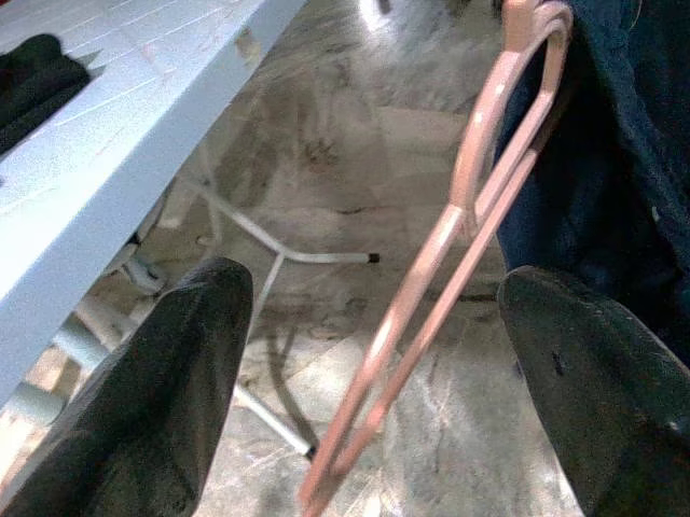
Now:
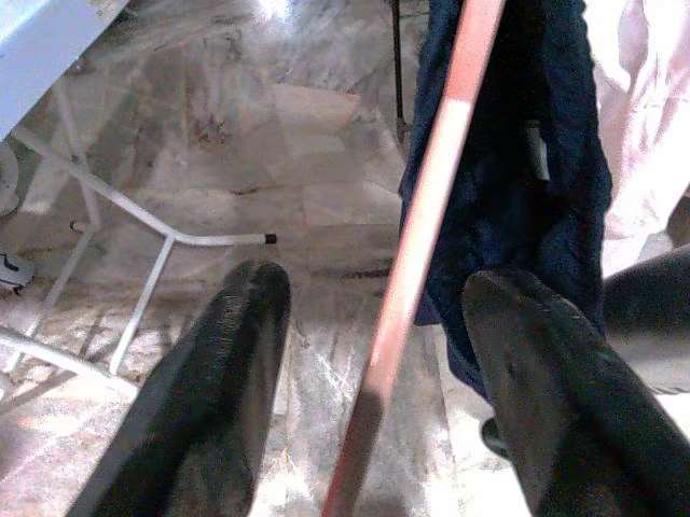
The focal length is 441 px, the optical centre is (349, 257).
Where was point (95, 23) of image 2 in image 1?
[238, 70]
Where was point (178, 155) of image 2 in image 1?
[289, 176]
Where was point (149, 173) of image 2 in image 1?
[263, 193]
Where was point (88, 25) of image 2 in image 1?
[233, 73]
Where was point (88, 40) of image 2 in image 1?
[232, 86]
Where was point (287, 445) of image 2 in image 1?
[383, 464]
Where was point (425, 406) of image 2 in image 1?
[529, 442]
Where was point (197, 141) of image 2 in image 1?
[307, 163]
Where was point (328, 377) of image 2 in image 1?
[426, 400]
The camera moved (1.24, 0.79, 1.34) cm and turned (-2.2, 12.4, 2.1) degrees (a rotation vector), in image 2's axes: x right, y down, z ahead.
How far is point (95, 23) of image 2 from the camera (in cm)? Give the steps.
In image 1: (238, 70)
Lens distortion: small
Without the rotation = (238, 70) rotated by (2.2, -12.4, -2.1) degrees = (118, 39)
Shift in x = 118 − 95 = 23 px
Pixels from centre = 118 − 349 = -231 px
Depth = (focal length × move right − pixels from centre × move ahead) ÷ shift = (441 × 1.24 − (-231) × 1.34) ÷ 23 = (546.84 − (-309.54)) ÷ 23 = 856.38 ÷ 23 = 37.2 cm
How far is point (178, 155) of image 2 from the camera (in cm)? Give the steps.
In image 1: (289, 176)
Lens distortion: small
Without the rotation = (289, 176) rotated by (2.2, -12.4, -2.1) degrees = (183, 157)
Shift in x = 183 − 178 = 5 px, too small to triangulate
Estimated depth ≈ 132.3 cm
